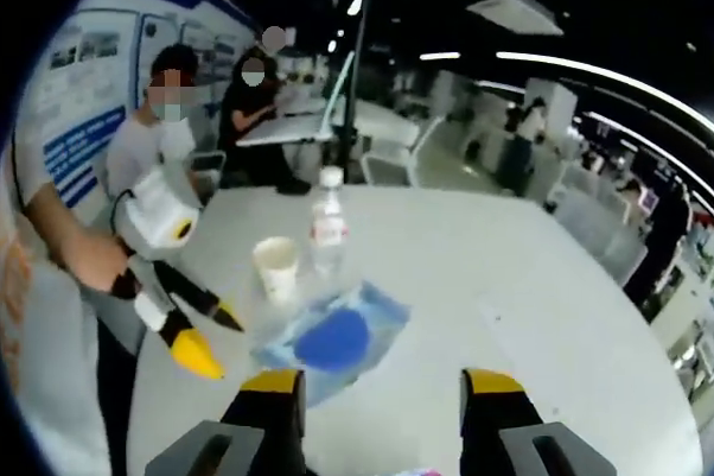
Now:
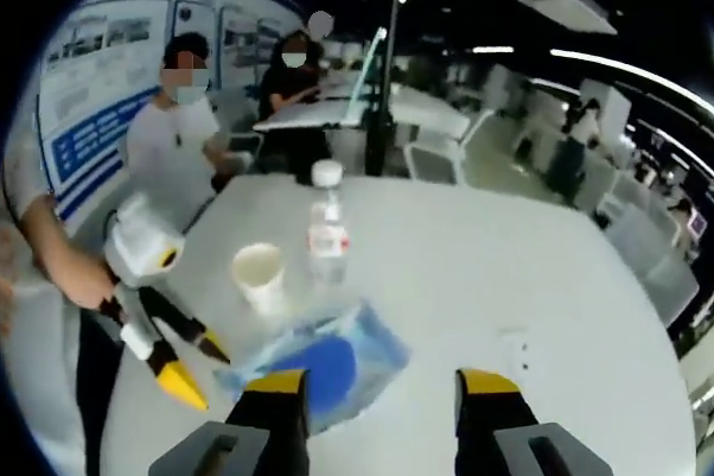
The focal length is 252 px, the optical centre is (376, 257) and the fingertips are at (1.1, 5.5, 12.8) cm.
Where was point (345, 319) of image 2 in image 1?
[351, 295]
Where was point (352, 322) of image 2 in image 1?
[358, 296]
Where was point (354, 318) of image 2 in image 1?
[358, 294]
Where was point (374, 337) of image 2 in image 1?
[378, 304]
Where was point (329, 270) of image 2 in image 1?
[332, 256]
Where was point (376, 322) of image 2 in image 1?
[378, 294]
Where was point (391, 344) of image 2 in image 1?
[394, 307]
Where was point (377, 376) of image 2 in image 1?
[388, 332]
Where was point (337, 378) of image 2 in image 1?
[353, 340]
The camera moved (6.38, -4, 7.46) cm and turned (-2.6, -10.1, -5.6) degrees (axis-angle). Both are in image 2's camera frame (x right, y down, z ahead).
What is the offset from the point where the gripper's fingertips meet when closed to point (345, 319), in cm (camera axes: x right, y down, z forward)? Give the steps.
Match in image 1: (351, 295)
Lens distortion: small
Corrected for the turn = (351, 295) rotated by (2.6, 10.1, 5.6) degrees = (392, 283)
Disparity in x = 392 − 345 = 47 px
Pixels from centre = 392 − 376 = 16 px
Depth = (focal length × move right − pixels from centre × move ahead) ÷ disparity = (252 × 6.38 − 16 × 7.46) ÷ 47 = (1607.76 − 119.36) ÷ 47 = 1488.4 ÷ 47 = 31.7 cm
Right of the camera ≈ -4.0 cm
Down from the camera ≈ 8.1 cm
From the fingertips = (right, down, depth) − fingertips = (-4.0, 8.1, 31.7) − (1.1, 5.5, 12.8) = (-5.1, 2.6, 18.9) cm
Between the fingers? no
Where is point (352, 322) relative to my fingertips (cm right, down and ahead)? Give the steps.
Match in image 1: (358, 296)
Lens distortion: small
Corrected for the turn = (358, 296) rotated by (2.6, 10.1, 5.6) degrees = (399, 285)
Disparity in x = 399 − 352 = 47 px
Pixels from centre = 399 − 376 = 23 px
Depth = (focal length × move right − pixels from centre × move ahead) ÷ disparity = (252 × 6.38 − 23 × 7.46) ÷ 47 = (1607.76 − 171.58) ÷ 47 = 1436.18 ÷ 47 = 30.6 cm
Right of the camera ≈ -3.0 cm
Down from the camera ≈ 8.1 cm
From the fingertips = (right, down, depth) − fingertips = (-3.0, 8.1, 30.6) − (1.1, 5.5, 12.8) = (-4.1, 2.6, 17.8) cm
Between the fingers? no
